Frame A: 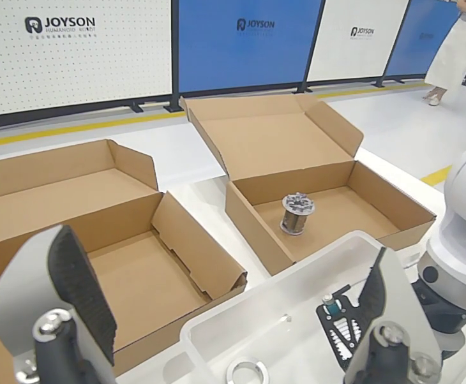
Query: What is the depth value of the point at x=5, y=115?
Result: 1.87 m
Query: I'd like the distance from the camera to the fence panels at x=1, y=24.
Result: 1.65 m
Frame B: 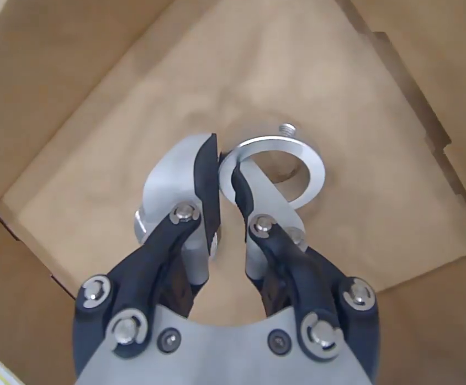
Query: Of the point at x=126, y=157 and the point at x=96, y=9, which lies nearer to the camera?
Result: the point at x=96, y=9
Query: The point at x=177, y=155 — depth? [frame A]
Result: 1.85 m
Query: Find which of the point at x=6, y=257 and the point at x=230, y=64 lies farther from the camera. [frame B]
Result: the point at x=6, y=257
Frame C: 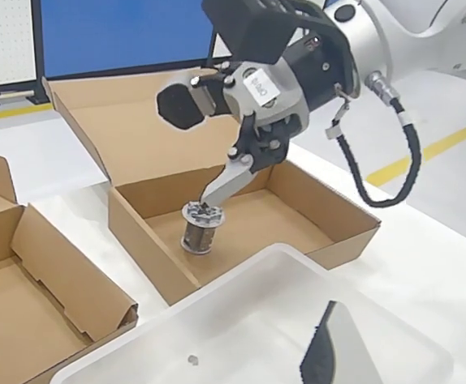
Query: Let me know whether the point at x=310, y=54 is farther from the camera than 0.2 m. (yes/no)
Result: yes
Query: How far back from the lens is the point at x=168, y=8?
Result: 2.47 m
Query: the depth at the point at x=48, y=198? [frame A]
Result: 0.52 m
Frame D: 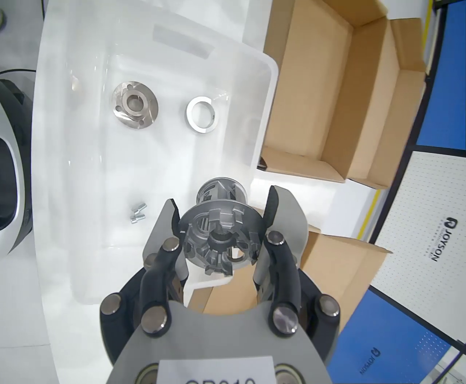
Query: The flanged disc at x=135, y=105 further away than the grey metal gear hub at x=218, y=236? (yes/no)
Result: yes
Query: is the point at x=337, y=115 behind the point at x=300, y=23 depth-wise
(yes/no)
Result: yes
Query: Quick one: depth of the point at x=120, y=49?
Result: 0.21 m
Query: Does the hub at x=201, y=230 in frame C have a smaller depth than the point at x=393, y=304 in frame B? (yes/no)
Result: no
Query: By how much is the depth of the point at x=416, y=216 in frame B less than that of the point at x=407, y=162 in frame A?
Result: 2.04 m
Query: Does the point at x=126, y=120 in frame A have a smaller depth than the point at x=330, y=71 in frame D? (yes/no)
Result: no
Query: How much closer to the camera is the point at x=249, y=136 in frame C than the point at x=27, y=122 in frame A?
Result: 1.65 m
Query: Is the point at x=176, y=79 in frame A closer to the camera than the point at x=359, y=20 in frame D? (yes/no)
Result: no
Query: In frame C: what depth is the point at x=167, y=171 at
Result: 0.59 m
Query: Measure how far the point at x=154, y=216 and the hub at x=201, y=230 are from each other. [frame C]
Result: 0.12 m
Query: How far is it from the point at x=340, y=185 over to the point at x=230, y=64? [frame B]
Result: 0.09 m
